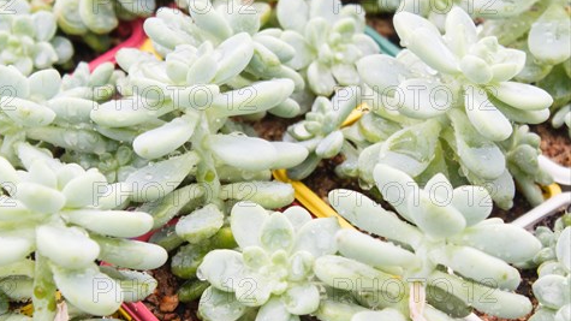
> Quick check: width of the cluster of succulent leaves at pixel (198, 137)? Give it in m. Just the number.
0.065
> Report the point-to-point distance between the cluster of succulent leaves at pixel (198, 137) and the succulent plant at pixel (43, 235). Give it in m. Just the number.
0.057
